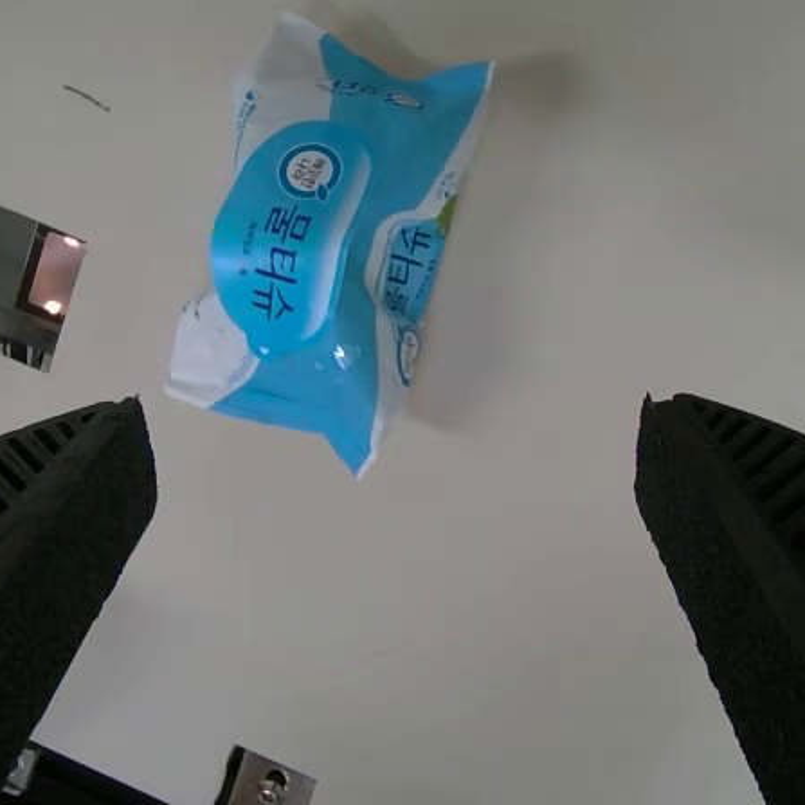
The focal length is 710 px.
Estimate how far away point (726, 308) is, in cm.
26.9
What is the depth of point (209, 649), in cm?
30.5
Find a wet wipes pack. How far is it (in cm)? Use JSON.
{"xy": [350, 155], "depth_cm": 23.1}
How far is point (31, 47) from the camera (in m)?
0.300
